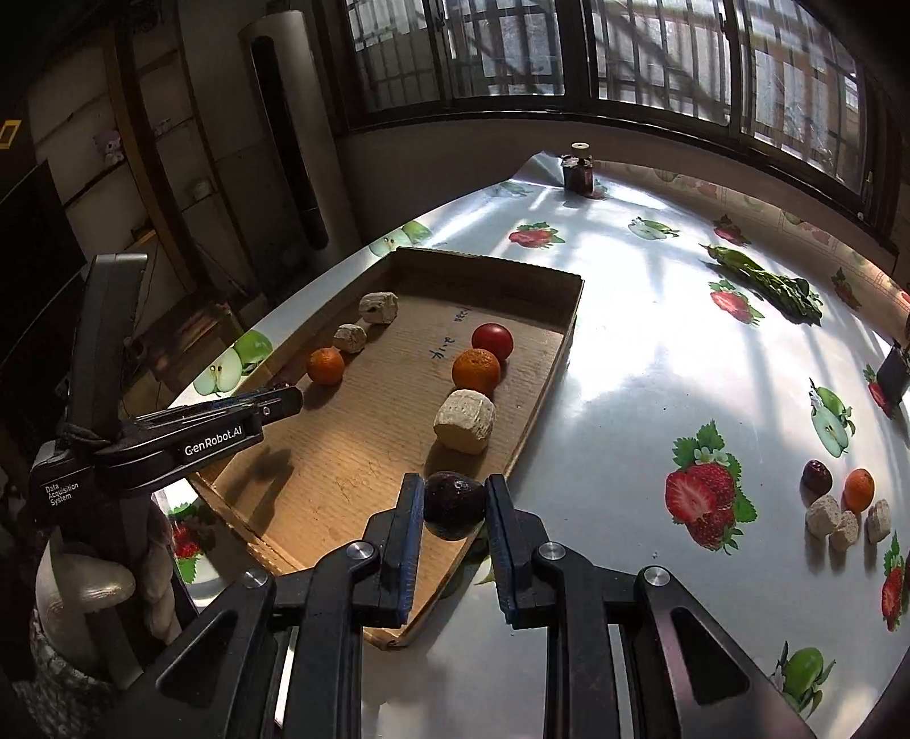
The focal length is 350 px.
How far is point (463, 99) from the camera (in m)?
1.184
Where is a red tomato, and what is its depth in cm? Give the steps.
Location: (491, 337)
Edge pixels: (475, 329), (512, 349)
Size in pixels = √((512 − 475)² + (349 − 329)²) = 42 px
Actual size ≈ 3.0 cm
Depth = focal length × actual size / size in pixels = 350 × 3.0 / 42 = 25.0 cm
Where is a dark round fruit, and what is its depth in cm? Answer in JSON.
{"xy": [453, 498], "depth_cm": 11.1}
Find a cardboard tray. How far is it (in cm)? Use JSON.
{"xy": [301, 493], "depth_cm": 21.0}
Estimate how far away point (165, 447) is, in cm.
9.8
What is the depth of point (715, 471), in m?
0.177
